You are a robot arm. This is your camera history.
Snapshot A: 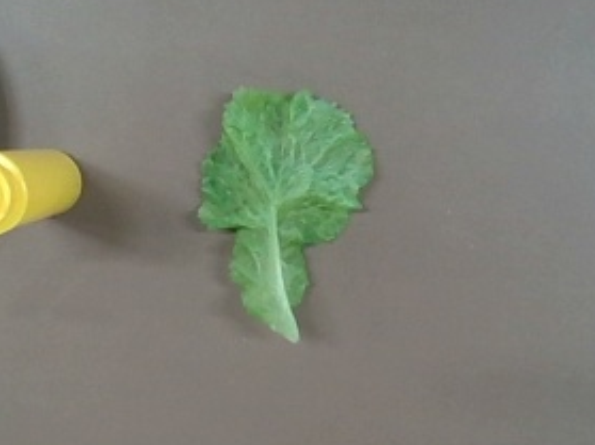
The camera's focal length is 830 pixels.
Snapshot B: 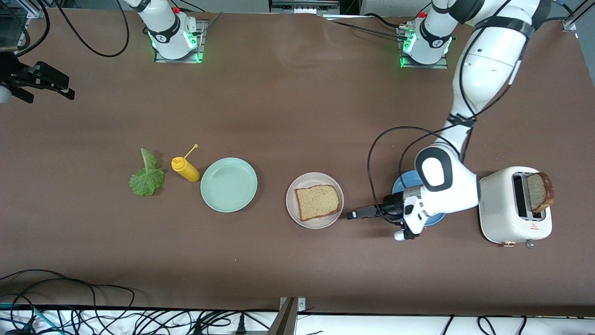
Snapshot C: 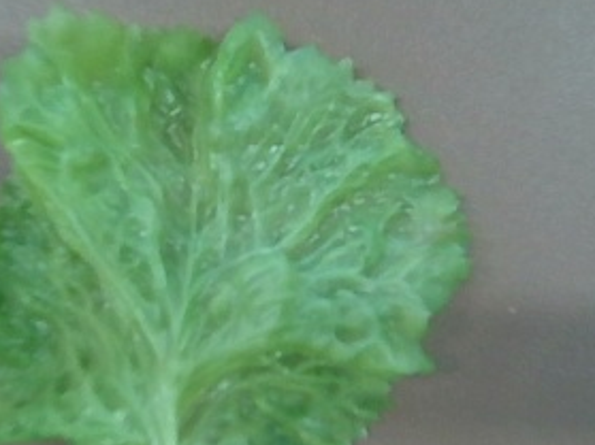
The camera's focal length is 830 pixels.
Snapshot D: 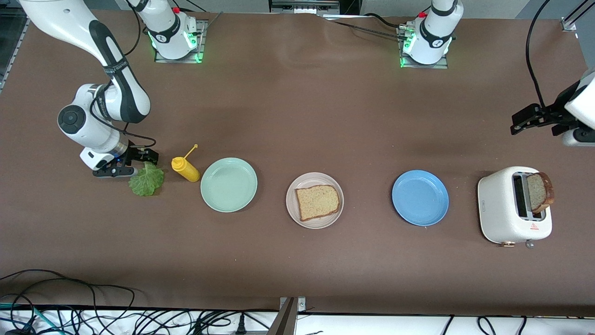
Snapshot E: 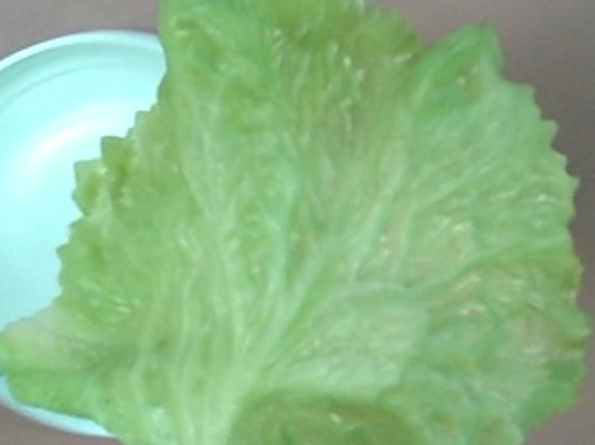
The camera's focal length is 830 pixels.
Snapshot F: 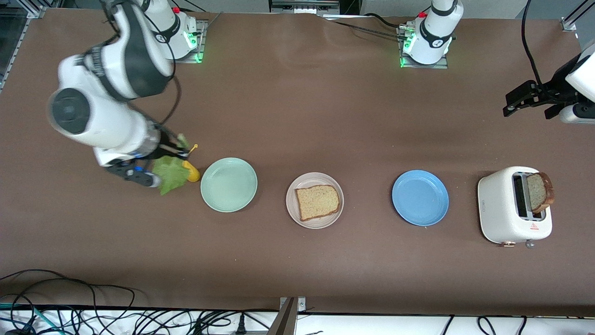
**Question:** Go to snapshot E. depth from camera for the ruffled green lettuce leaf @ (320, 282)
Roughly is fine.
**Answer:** 15cm

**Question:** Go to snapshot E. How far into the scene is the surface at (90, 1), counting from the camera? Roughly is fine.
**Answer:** 39cm

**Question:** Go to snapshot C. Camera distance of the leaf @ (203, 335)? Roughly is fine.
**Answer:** 18cm

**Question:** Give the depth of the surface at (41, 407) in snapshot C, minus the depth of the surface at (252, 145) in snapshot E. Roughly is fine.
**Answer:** 3cm

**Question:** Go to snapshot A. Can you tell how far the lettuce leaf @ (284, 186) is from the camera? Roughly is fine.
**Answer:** 57cm

